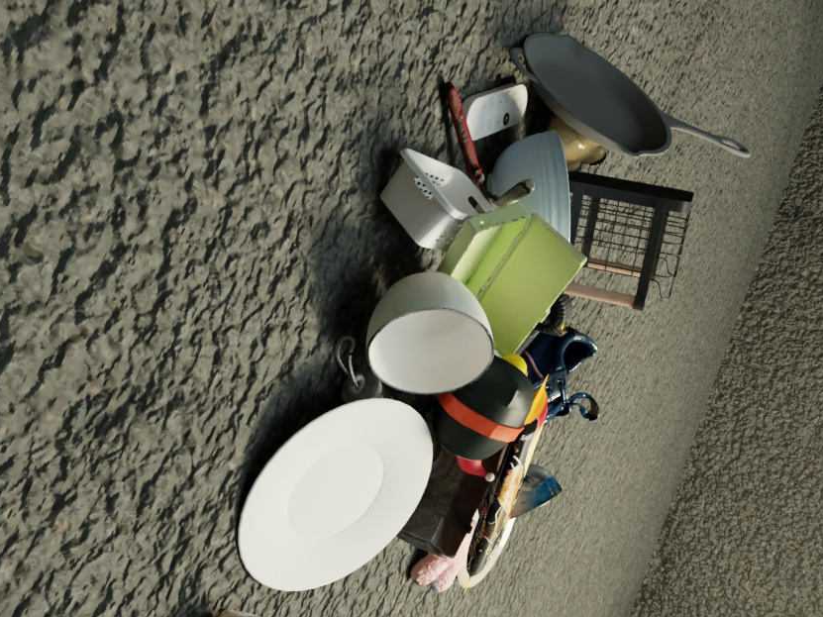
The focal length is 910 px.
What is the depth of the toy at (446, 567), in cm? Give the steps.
Edge pixels: (410, 578), (473, 538)
Actual span ≈ 9.5 cm
Span in pixels = √((473 - 410)² + (578 - 538)²) = 75 px
Depth = focal length × actual span / span in pixels = 910 × 9.5 / 75 = 115.3 cm
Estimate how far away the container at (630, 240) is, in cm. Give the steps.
Edge pixels: (630, 180), (630, 308)
Actual span ≈ 16.2 cm
Span in pixels = 308 - 180 = 128 px
Depth = focal length × actual span / span in pixels = 910 × 16.2 / 128 = 115.2 cm
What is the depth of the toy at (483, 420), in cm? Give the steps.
Edge pixels: (439, 444), (531, 382)
Actual span ≈ 10.9 cm
Span in pixels = √((531 - 439)² + (444 - 382)²) = 111 px
Depth = focal length × actual span / span in pixels = 910 × 10.9 / 111 = 89.4 cm
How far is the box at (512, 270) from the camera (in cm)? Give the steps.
Edge pixels: (578, 249), (496, 350)
Actual span ≈ 12.5 cm
Span in pixels = √((578 - 496)² + (350 - 249)²) = 130 px
Depth = focal length × actual span / span in pixels = 910 × 12.5 / 130 = 87.5 cm
